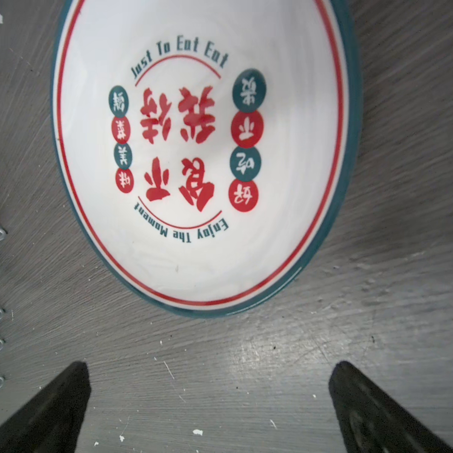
Aligning the claw with the plate at (206, 117) in the gripper's frame takes 0.3 inches to the left and 3.0 inches up.
Looking down the gripper's axis, the fingertips are behind the plate at (206, 117) by 3.5 inches.
